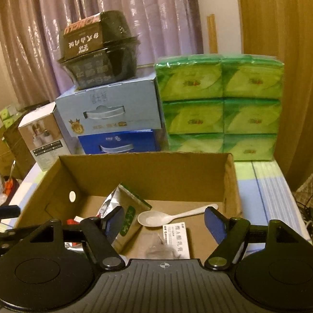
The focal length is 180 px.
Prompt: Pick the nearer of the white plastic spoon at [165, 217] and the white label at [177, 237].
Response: white label

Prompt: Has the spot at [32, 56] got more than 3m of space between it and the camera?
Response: nope

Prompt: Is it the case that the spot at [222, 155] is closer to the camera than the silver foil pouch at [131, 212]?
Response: yep

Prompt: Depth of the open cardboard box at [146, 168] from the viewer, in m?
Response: 0.315

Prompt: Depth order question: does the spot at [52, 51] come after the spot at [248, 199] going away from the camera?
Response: yep

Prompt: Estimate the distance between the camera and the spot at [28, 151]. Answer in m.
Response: 1.089

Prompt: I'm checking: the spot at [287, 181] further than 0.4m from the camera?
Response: yep

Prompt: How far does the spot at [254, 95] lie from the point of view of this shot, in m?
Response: 0.314

